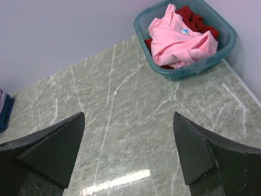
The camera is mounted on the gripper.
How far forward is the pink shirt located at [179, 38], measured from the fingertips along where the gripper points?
Approximately 396 millimeters.
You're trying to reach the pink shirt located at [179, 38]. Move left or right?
Right.
